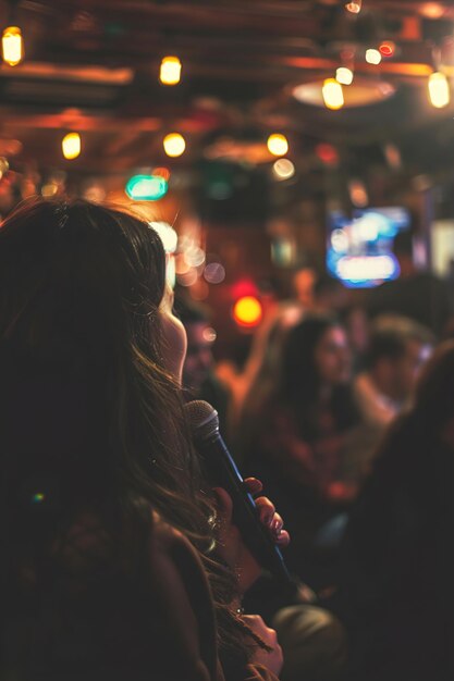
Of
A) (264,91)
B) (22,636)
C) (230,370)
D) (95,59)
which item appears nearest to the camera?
(22,636)

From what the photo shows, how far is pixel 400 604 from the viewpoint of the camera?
291 centimetres

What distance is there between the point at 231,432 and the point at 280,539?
3.55 meters

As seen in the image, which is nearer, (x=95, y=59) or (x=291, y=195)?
(x=95, y=59)

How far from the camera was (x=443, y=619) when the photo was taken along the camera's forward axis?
9.31 feet

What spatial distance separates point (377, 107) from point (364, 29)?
361 cm

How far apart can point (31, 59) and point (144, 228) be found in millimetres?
3833

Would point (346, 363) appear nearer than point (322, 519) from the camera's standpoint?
No

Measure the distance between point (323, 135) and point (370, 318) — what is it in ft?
7.36

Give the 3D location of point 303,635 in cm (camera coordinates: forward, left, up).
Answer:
(266, -24, -92)

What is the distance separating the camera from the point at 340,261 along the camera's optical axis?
1062 centimetres

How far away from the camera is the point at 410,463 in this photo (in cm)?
301

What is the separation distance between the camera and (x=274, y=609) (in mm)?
2885

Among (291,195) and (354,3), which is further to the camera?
(291,195)

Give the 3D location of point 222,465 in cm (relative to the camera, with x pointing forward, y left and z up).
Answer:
(168, 1, -24)

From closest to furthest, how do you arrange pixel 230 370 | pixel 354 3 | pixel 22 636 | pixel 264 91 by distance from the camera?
pixel 22 636 → pixel 354 3 → pixel 264 91 → pixel 230 370

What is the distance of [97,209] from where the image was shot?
1.49 meters

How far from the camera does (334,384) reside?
4.98 meters

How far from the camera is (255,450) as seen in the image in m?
4.25

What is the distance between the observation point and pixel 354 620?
298 cm

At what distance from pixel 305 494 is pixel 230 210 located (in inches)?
337

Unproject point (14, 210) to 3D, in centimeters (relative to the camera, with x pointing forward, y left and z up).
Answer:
(163, 41, 25)

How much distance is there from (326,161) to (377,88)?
5.33m
